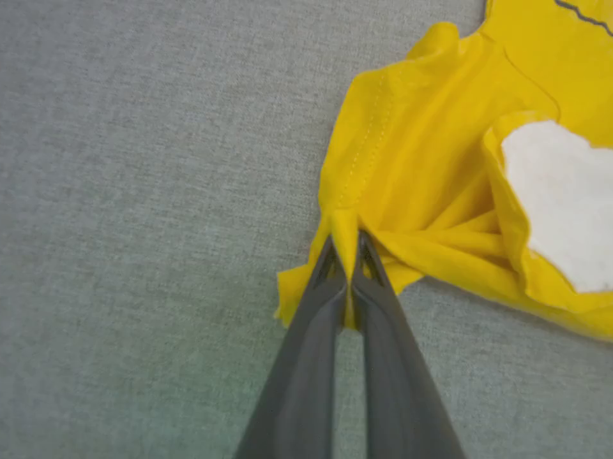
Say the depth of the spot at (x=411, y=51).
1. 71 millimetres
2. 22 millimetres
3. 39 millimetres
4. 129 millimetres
4
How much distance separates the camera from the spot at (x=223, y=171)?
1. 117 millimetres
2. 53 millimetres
1
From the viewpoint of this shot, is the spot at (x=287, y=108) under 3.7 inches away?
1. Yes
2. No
2
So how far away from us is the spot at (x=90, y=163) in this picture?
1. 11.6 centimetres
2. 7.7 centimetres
1
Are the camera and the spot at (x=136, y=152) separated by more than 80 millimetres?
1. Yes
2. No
1
